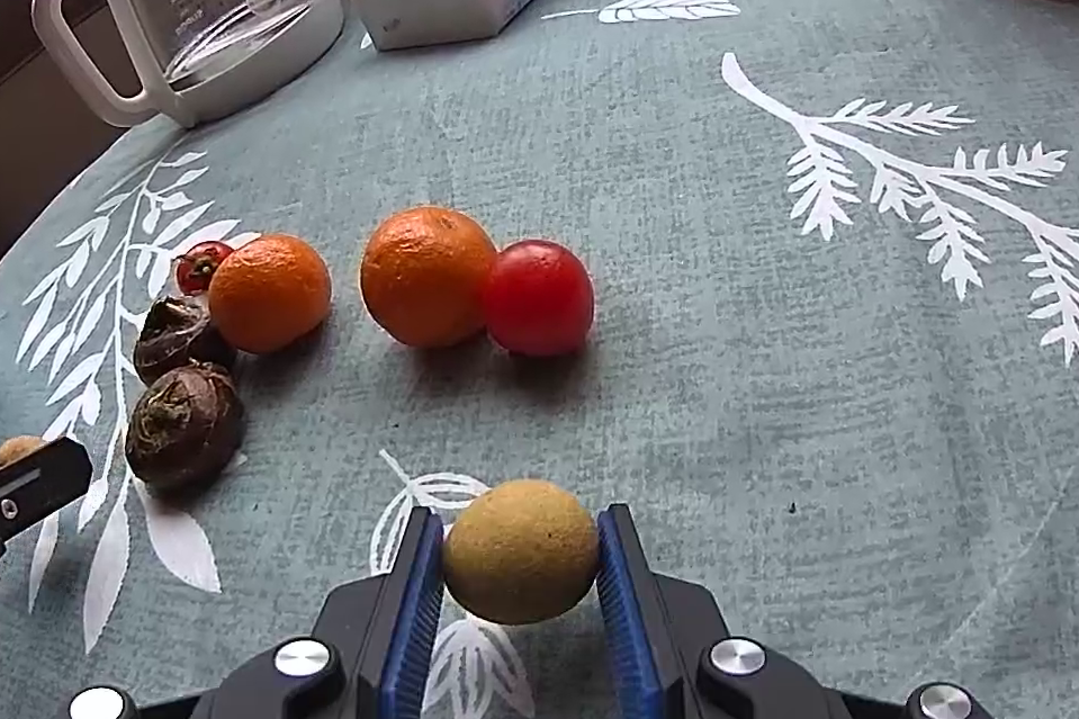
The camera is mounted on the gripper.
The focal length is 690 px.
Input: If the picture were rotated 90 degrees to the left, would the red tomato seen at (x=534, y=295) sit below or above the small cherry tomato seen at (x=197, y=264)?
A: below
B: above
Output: B: above
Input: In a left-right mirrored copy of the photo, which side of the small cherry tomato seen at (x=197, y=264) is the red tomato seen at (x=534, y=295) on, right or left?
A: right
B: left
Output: B: left
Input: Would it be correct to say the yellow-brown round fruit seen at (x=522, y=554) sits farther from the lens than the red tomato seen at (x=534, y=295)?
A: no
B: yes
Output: A: no
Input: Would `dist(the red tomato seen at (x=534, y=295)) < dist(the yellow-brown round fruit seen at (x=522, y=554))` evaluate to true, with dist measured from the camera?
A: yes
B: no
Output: B: no
